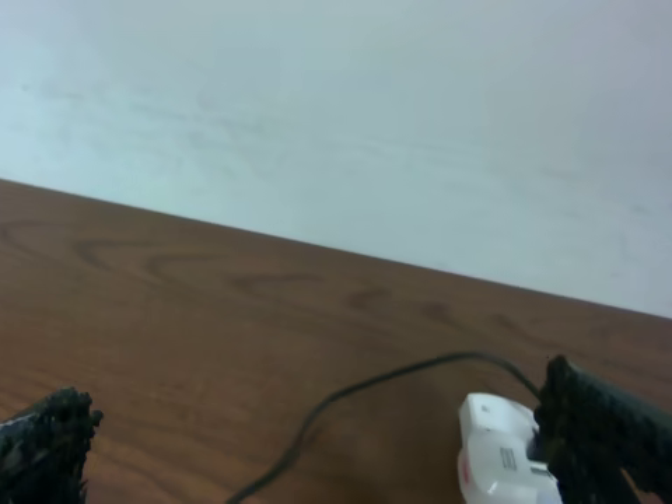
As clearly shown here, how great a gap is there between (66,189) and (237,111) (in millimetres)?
295

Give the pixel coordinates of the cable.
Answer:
(375, 384)

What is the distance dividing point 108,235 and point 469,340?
0.45 m

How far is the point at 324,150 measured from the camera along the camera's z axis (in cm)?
53.1

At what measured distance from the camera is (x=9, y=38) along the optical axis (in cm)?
50.6

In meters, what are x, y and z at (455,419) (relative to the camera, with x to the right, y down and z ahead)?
(0.106, 0.150, 0.416)

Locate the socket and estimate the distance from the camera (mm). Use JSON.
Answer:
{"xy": [501, 451], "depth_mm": 330}

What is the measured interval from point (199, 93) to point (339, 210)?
0.713 feet

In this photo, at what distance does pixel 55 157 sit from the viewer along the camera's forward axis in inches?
23.13

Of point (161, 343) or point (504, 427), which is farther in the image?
point (161, 343)

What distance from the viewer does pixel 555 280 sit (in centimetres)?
58.4

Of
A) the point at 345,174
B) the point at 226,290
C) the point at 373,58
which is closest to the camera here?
the point at 373,58

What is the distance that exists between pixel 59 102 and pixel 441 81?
462 millimetres

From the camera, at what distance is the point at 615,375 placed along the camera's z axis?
1.622ft

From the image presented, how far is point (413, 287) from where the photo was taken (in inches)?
22.18

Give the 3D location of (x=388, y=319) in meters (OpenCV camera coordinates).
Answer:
(0.057, 0.075, 0.508)

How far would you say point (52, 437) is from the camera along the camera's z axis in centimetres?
8.1

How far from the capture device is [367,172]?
21.23 inches

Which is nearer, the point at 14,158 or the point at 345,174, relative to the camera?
the point at 345,174
